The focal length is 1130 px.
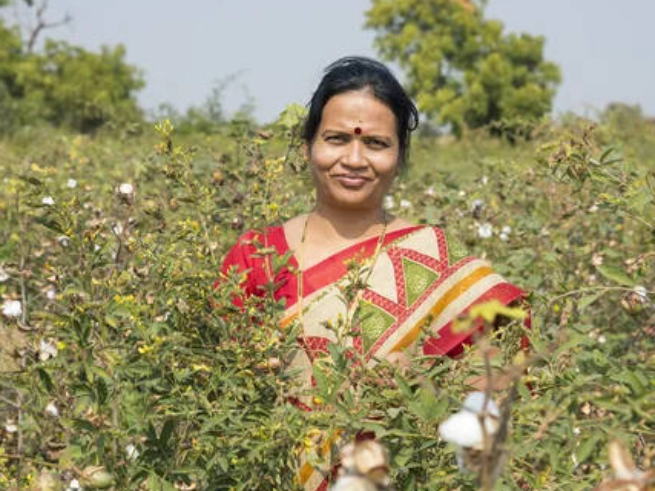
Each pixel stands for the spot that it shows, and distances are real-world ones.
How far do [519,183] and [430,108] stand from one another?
42963mm

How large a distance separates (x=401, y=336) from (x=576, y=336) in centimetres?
75

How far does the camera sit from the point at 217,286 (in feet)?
6.67

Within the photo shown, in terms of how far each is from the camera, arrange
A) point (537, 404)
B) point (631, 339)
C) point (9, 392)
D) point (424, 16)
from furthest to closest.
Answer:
point (424, 16), point (631, 339), point (9, 392), point (537, 404)

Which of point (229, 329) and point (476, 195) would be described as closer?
point (229, 329)

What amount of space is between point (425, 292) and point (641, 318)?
1296 mm

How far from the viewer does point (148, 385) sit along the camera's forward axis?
5.67 feet

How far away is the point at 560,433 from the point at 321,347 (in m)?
0.96

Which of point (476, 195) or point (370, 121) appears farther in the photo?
point (476, 195)

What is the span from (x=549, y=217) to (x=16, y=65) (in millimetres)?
47181

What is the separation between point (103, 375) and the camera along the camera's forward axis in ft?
5.70

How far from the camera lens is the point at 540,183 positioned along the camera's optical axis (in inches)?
184

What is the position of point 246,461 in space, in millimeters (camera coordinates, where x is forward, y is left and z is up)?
(1668, 121, -320)

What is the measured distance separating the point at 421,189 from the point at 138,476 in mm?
3799

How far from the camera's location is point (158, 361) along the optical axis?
5.82ft

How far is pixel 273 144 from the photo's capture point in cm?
723

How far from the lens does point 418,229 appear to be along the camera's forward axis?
2495 mm

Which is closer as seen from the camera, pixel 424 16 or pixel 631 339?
pixel 631 339

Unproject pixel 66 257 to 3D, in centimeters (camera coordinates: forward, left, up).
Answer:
(235, 54, -2)

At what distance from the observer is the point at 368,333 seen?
231cm

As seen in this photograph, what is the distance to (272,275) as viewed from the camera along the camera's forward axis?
2152 millimetres

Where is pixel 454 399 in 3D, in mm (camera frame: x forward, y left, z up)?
(1585, -180, -218)

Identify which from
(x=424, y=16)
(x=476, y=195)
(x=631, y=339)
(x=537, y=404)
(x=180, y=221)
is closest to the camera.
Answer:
(x=537, y=404)
